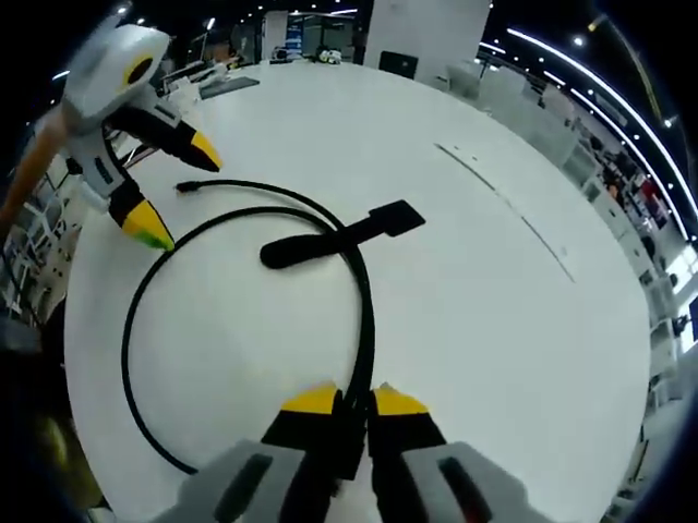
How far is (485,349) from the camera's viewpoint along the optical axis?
14.1cm

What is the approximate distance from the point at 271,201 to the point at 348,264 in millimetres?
96

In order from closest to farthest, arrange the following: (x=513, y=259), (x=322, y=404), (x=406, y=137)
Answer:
1. (x=322, y=404)
2. (x=513, y=259)
3. (x=406, y=137)

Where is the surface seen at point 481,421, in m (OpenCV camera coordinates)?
(0.087, 0.097, 0.113)

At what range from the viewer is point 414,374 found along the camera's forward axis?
12.9 cm

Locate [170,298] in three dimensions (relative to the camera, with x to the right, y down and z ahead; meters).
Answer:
(-0.135, 0.016, 0.132)

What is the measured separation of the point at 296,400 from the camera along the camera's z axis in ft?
0.276

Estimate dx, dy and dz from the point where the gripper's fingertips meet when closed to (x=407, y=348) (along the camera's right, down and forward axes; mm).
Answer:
(24, -10, 10)

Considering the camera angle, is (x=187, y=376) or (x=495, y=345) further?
(x=495, y=345)

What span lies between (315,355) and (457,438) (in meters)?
0.107

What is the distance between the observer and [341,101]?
1.232ft

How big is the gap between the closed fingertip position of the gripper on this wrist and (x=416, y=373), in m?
0.029

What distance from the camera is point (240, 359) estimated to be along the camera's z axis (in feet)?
0.396

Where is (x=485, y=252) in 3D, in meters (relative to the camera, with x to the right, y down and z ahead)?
(0.127, -0.023, 0.191)

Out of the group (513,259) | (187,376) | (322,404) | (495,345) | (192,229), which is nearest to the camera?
(322,404)

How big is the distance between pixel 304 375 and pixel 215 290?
0.281ft

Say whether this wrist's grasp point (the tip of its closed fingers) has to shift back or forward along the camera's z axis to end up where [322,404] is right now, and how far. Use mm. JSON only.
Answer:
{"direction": "back", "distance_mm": 45}

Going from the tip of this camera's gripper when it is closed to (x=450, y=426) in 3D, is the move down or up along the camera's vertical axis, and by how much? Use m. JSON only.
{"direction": "down", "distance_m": 0.039}

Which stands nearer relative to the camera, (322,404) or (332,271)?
(322,404)

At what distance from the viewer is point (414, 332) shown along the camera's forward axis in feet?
0.470

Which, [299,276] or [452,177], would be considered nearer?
[299,276]

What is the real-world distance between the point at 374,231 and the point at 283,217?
0.077 meters

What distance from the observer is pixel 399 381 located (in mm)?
126

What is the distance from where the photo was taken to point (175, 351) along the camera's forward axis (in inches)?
4.48

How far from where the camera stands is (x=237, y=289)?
0.144 m

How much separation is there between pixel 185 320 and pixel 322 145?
0.811ft

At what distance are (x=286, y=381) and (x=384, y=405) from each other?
0.063 meters
